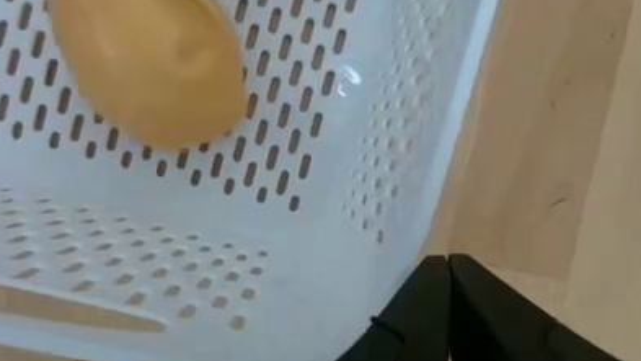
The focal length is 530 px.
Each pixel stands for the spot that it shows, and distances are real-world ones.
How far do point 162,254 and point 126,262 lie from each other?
0.01 metres

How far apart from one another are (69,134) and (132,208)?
2.9 centimetres

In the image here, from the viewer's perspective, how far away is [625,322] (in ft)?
0.62

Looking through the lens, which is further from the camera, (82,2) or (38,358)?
(38,358)

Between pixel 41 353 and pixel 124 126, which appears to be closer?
pixel 124 126

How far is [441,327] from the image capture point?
2.75 inches

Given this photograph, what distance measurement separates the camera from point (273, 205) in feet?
0.57

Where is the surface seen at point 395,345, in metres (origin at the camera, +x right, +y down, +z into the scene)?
(0.010, 0.021, 0.065)

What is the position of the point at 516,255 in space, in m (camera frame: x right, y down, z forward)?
(0.072, 0.028, 0.186)

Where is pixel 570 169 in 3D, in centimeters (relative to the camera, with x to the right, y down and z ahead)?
(9.2, -0.4, 18.4)

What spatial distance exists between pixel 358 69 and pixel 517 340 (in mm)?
124

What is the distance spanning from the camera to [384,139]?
5.72 inches

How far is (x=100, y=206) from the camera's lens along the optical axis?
0.17 metres

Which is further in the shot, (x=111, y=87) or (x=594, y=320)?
(x=594, y=320)

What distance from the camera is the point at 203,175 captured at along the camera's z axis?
17.4 cm

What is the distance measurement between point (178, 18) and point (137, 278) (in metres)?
0.07

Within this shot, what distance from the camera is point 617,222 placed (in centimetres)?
18.5

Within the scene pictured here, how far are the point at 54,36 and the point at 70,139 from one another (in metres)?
0.03

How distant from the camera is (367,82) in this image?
173 millimetres

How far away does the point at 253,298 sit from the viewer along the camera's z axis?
0.14 m

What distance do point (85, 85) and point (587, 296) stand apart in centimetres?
18.2
